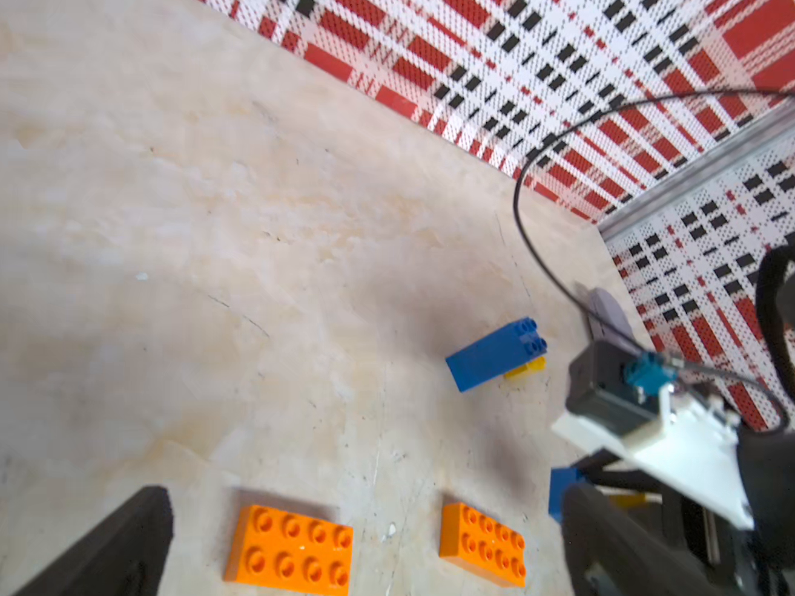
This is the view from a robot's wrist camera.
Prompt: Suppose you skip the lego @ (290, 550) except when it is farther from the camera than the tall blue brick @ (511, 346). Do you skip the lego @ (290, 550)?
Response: yes

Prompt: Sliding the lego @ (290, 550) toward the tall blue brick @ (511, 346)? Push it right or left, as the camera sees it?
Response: right

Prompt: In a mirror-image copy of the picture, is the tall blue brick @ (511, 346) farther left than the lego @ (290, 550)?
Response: yes

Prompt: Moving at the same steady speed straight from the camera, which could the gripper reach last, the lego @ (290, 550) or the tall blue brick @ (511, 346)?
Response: the tall blue brick

